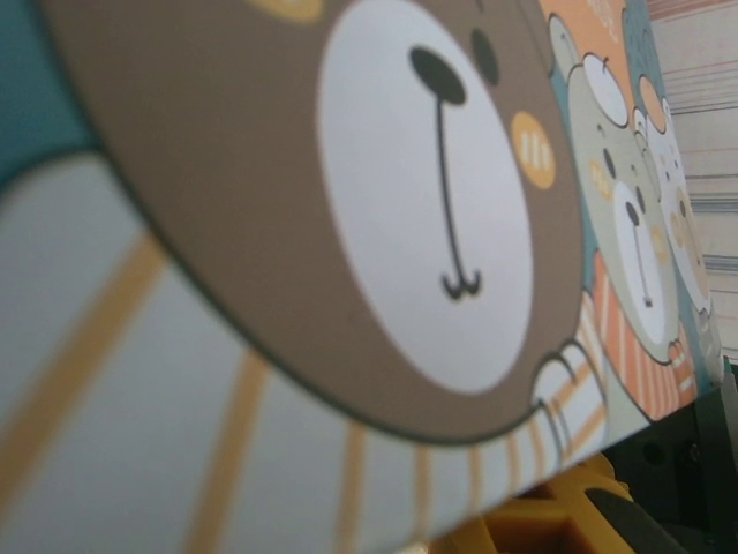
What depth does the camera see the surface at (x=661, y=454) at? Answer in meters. Maybe 0.117 meters.
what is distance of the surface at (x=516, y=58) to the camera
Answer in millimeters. It's roughly 67 millimeters from the lens.
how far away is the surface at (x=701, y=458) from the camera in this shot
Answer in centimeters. I'd say 11.8 centimeters.
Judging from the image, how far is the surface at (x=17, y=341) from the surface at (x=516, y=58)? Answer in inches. Approximately 2.7 inches.
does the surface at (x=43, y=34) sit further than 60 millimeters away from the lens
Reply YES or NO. NO.
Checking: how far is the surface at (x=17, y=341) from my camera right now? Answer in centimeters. Roughly 3.2 centimeters from the viewpoint.
